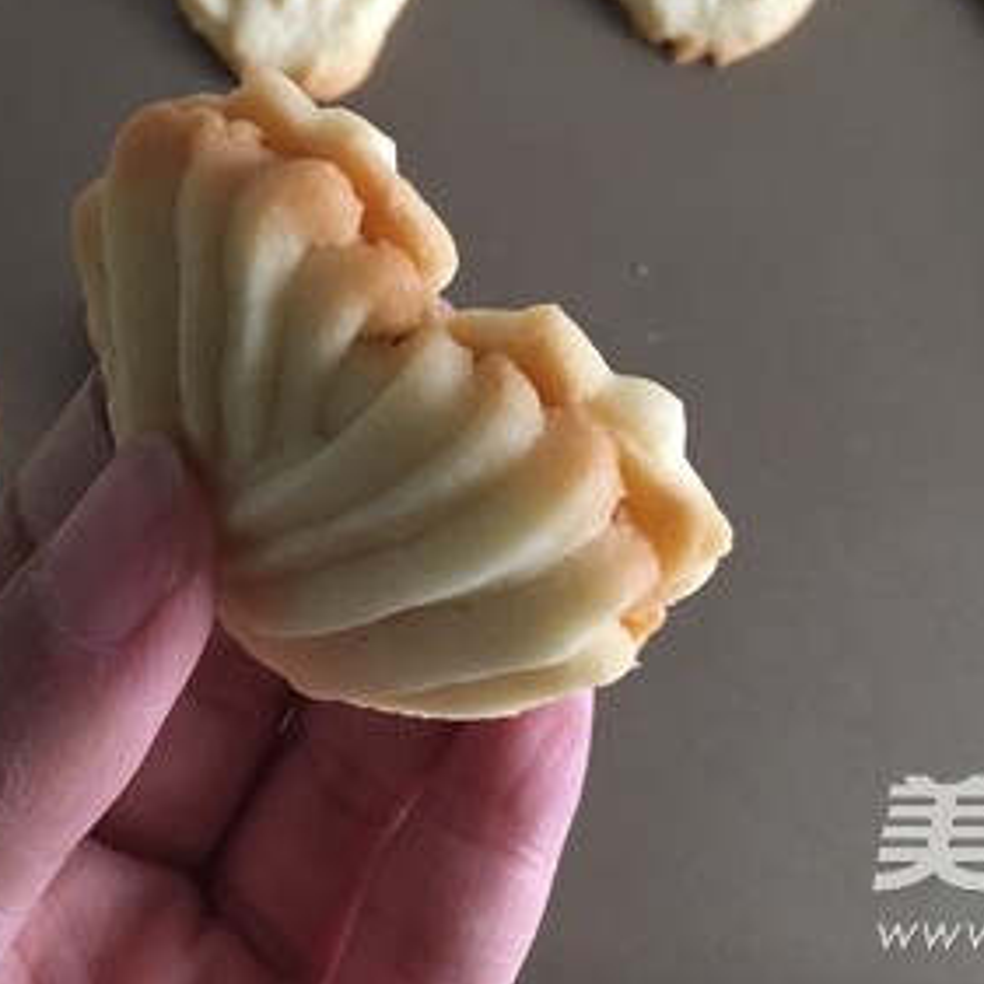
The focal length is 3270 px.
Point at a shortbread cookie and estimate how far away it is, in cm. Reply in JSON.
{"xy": [376, 418], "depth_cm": 24.3}
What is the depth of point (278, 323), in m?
0.246
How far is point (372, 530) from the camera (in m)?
0.246
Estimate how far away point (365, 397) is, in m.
0.243
